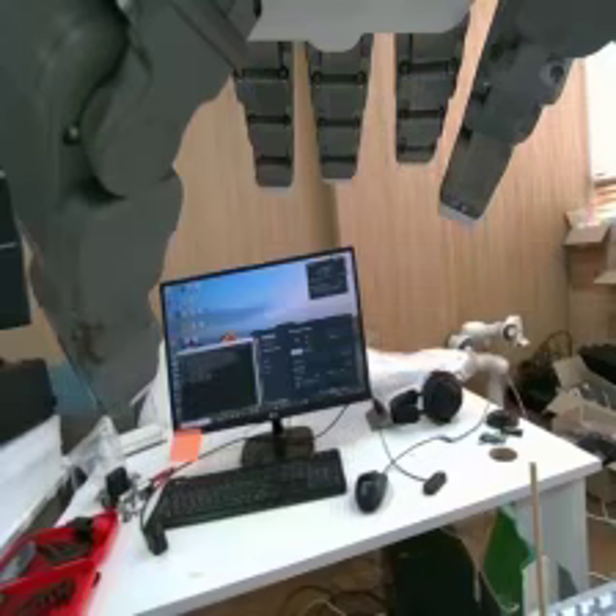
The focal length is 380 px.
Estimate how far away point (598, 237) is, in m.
2.73
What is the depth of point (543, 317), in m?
3.01
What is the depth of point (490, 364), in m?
2.61
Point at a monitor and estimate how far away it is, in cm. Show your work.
Location: (276, 342)
Edge pixels: (169, 358), (361, 326)
Size in the image = √((361 - 169)² + (358 - 326)²) = 195 px
Real size ≈ 52.9 cm
Depth = focal length · real size / size in the image = 380 · 52.9 / 195 = 103.1 cm
